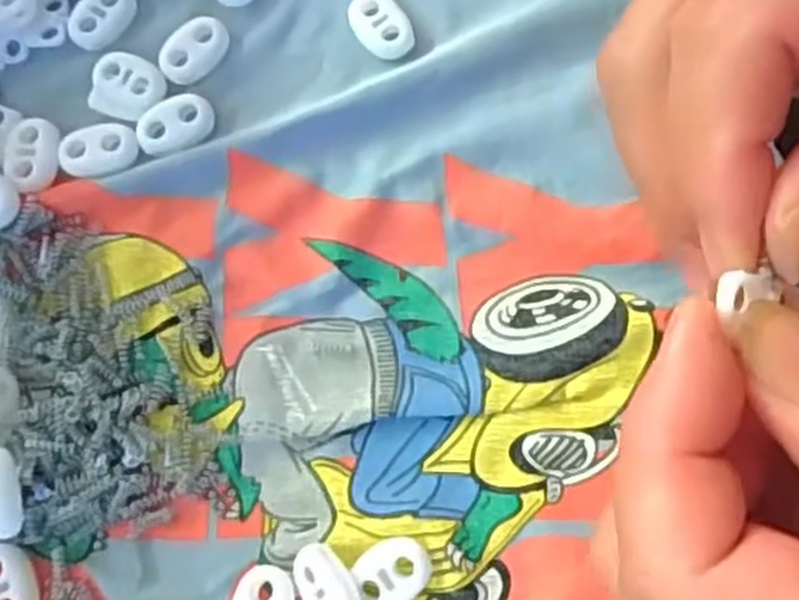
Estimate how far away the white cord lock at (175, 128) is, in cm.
24.8
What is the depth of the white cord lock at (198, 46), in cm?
25.5
